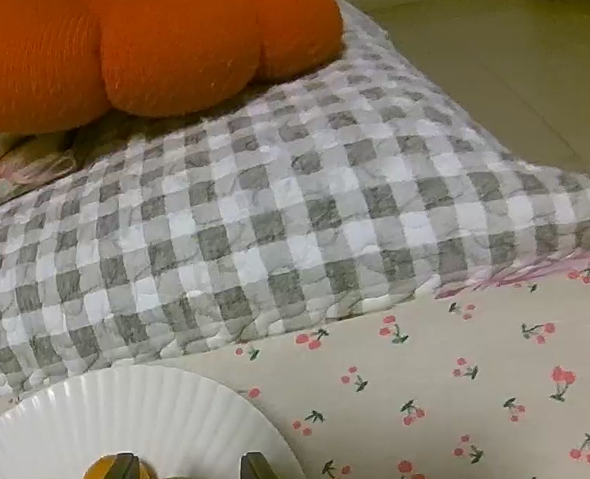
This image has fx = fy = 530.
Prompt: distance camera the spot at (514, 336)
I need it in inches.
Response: 9.4 inches.

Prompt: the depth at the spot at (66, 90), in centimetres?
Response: 32.5 centimetres.

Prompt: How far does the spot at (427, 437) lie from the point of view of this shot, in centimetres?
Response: 21.2 centimetres.

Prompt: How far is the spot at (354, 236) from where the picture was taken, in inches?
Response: 10.7 inches.

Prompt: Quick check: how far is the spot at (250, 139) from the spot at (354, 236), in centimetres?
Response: 9.6 centimetres.

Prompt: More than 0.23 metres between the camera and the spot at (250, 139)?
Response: Yes.

